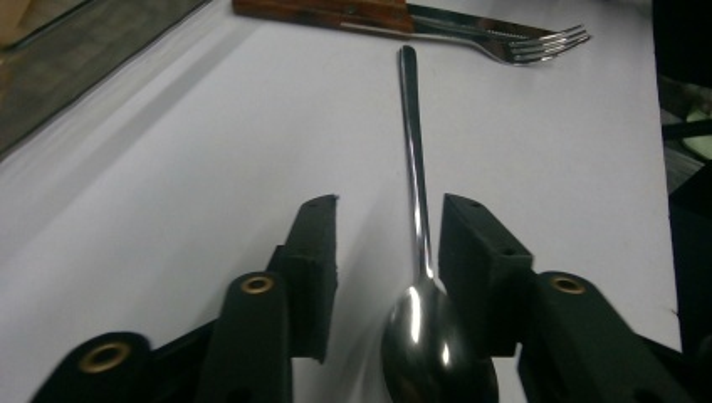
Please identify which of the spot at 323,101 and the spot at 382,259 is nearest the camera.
The spot at 382,259
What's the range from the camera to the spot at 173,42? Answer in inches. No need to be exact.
7 inches
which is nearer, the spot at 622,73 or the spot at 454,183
The spot at 454,183
